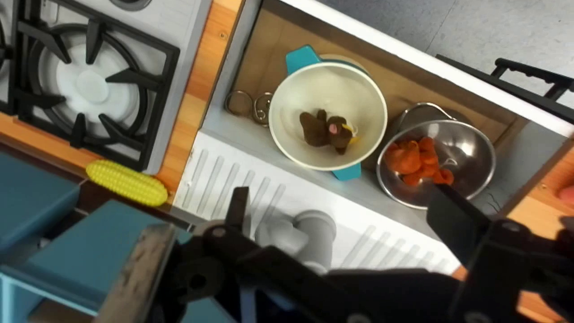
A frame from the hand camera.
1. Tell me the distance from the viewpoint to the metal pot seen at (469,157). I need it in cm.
37.8 cm
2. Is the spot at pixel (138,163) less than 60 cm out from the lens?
yes
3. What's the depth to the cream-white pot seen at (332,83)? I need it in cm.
38.6 cm
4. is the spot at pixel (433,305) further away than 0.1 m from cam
no
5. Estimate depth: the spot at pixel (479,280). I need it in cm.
7.9 cm
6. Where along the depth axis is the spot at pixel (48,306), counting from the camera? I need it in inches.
11.7 in
